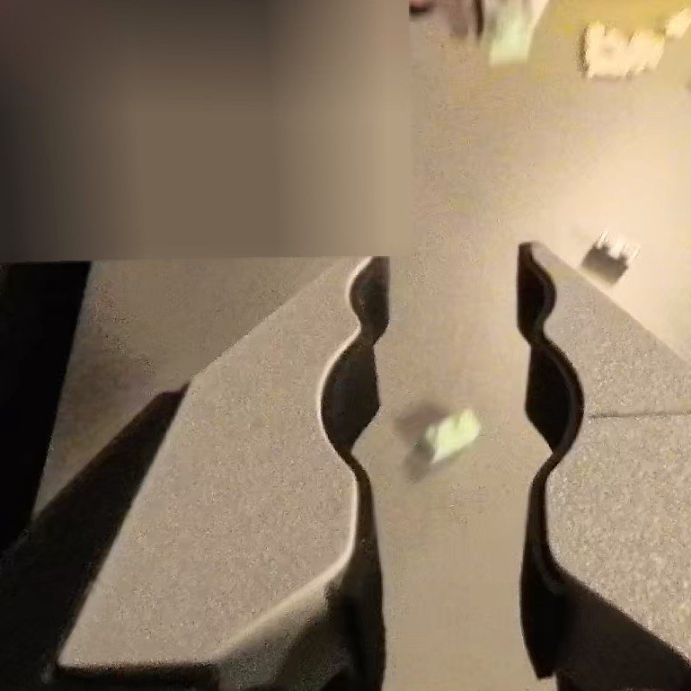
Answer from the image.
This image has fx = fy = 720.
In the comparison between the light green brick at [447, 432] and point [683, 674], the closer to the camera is point [683, 674].
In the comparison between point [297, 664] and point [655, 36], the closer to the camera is point [297, 664].
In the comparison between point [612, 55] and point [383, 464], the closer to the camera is point [383, 464].
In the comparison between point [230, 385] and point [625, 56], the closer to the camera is point [230, 385].
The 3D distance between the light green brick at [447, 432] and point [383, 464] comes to 2 centimeters.
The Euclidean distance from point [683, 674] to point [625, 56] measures 35 centimeters.
